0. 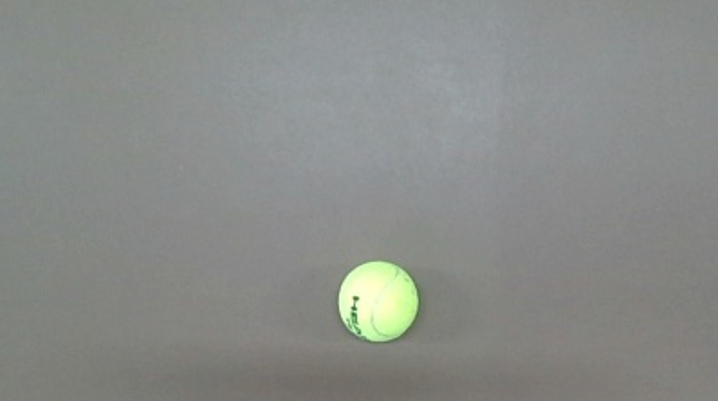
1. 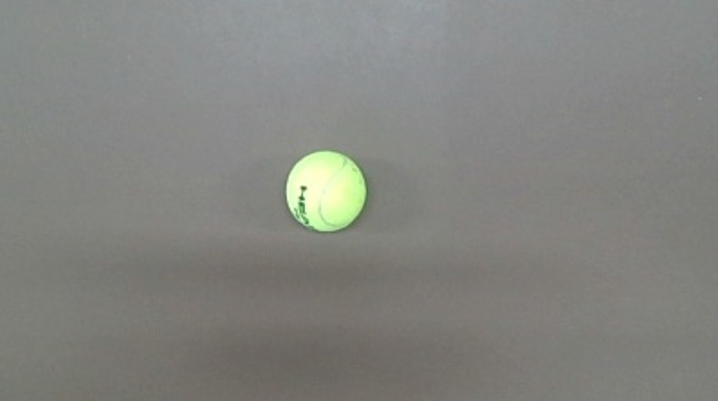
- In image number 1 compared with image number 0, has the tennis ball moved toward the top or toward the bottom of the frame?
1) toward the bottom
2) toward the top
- 2
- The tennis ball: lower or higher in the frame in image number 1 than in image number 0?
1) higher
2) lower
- 1
